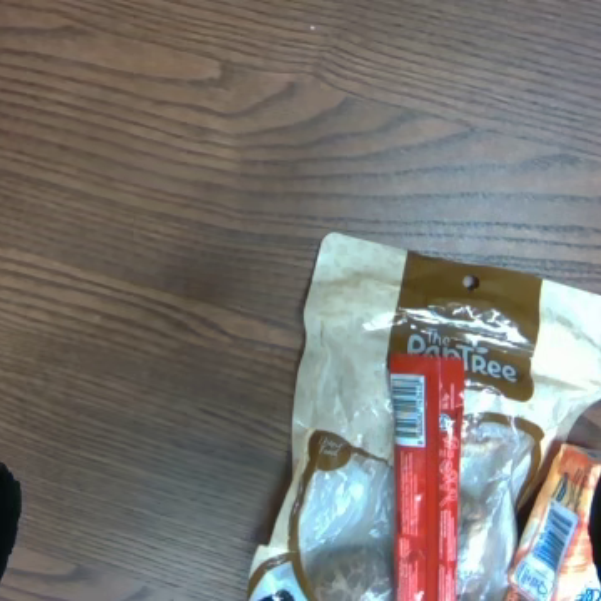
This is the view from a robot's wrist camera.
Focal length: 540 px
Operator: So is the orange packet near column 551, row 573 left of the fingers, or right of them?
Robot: right
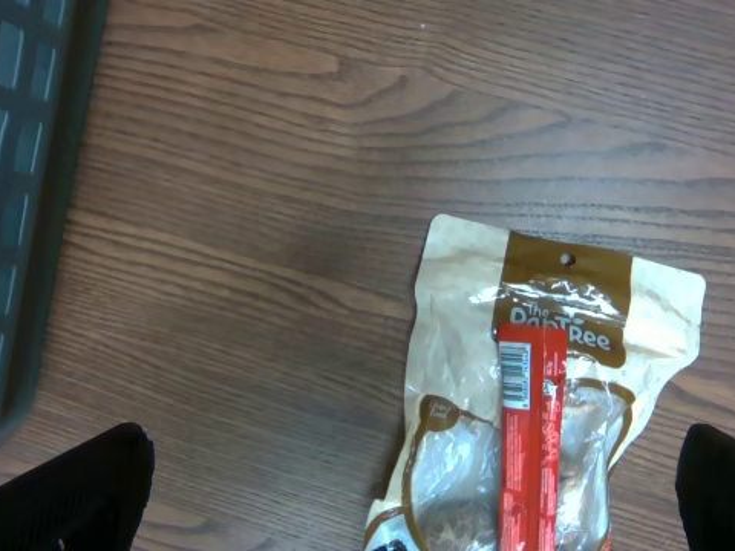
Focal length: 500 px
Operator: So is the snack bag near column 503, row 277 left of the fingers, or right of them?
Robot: right
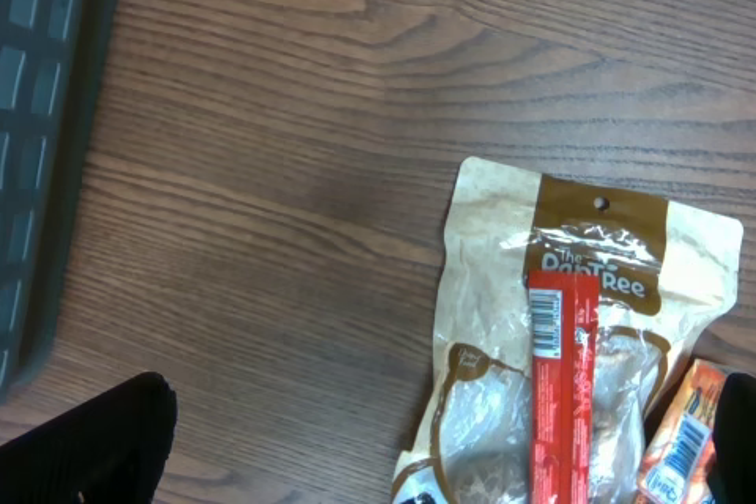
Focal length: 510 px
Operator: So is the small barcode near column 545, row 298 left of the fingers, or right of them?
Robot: right
